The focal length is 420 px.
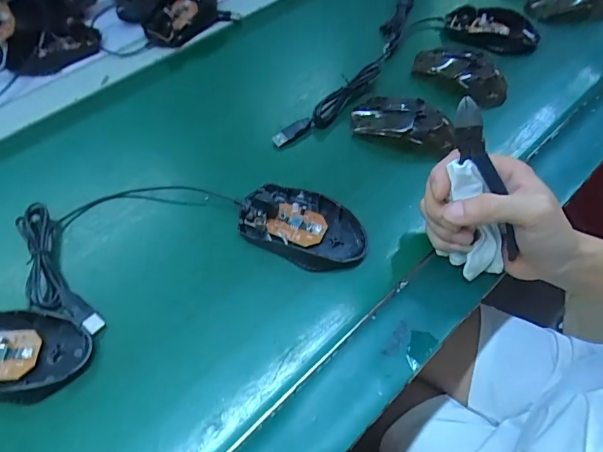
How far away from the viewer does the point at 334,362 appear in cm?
31.2

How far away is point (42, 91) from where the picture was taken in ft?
1.590

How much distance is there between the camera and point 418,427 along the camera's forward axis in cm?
47.0

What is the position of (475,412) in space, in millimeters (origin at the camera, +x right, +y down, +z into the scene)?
(203, 218, 489)

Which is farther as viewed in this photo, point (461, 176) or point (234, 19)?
point (234, 19)

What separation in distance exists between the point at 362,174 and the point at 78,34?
1.316 feet

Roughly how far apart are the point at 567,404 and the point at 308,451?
28.5 cm

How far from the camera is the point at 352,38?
76.4 cm

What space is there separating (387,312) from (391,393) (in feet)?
0.198

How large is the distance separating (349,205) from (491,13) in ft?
1.062

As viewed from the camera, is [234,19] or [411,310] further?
[234,19]

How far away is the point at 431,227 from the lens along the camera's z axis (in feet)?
1.085

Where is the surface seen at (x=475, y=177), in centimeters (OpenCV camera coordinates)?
(12.5, -3.5, 30.1)

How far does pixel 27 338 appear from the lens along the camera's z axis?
1.037 feet

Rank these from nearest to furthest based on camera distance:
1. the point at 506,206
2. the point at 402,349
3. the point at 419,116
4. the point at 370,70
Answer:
the point at 506,206, the point at 402,349, the point at 419,116, the point at 370,70

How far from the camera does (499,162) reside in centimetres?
31.0

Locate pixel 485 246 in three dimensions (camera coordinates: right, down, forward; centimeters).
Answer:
(14.3, 1.6, 32.6)

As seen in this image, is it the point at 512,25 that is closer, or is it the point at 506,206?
the point at 506,206

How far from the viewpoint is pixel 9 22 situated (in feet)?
1.530

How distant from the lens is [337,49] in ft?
2.482

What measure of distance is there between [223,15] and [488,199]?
1.445 feet

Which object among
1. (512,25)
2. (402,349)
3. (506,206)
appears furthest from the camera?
(512,25)

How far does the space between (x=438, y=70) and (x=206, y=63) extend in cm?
30.0
